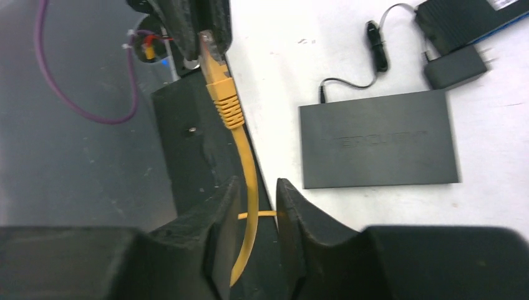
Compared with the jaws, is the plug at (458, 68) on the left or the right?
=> right
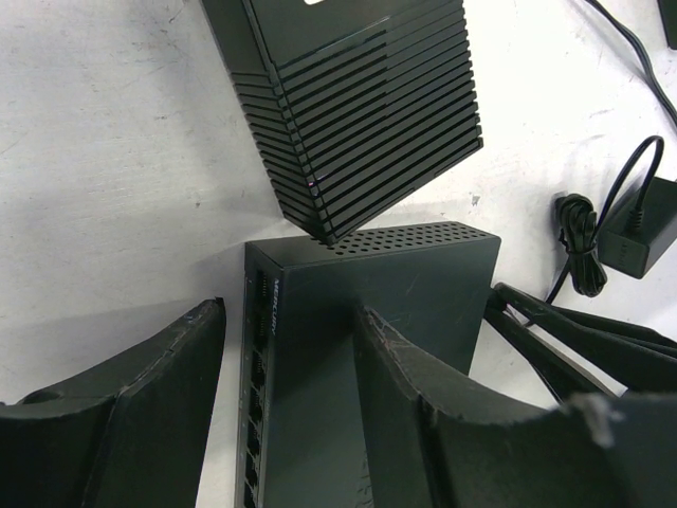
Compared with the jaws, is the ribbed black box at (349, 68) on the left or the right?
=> right
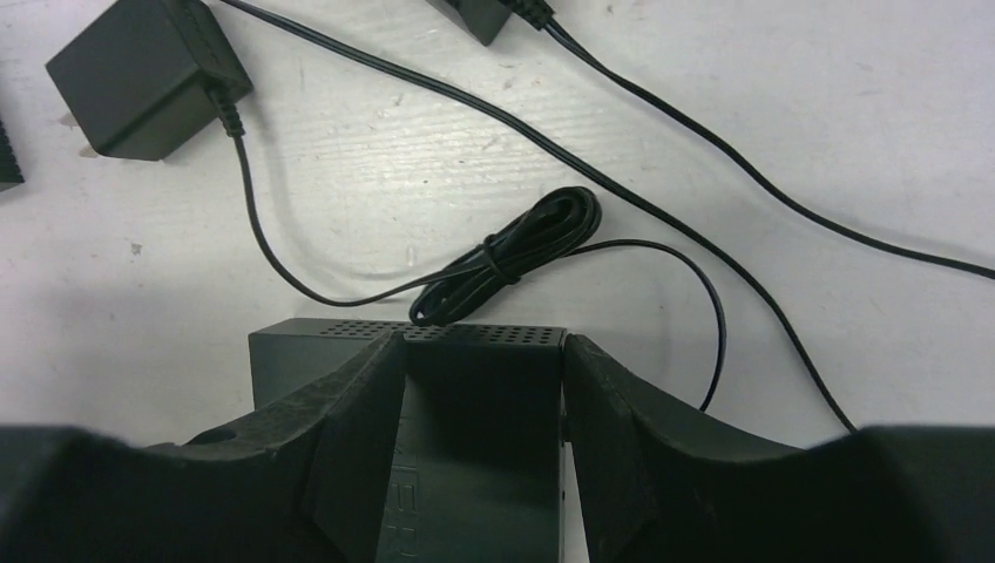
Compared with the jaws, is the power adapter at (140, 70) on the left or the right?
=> left
